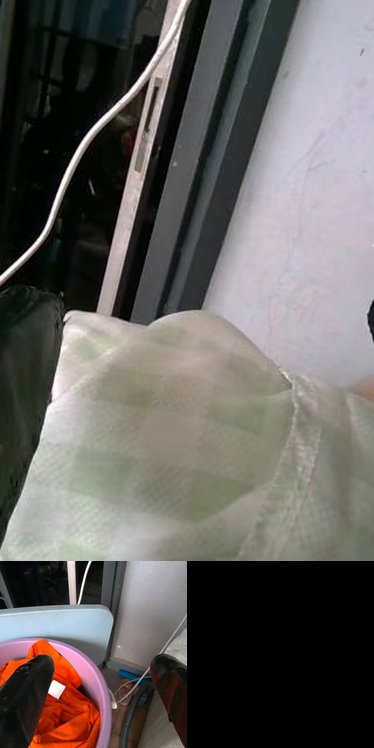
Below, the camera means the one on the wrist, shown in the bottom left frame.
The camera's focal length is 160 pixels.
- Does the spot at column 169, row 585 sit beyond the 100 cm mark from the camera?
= No
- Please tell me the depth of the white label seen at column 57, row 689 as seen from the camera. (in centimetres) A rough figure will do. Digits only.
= 32
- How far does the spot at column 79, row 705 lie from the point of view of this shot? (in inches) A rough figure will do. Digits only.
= 12
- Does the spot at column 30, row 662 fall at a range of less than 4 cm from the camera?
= No
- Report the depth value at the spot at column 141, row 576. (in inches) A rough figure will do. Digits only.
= 25
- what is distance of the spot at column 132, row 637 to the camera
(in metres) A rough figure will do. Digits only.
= 0.85
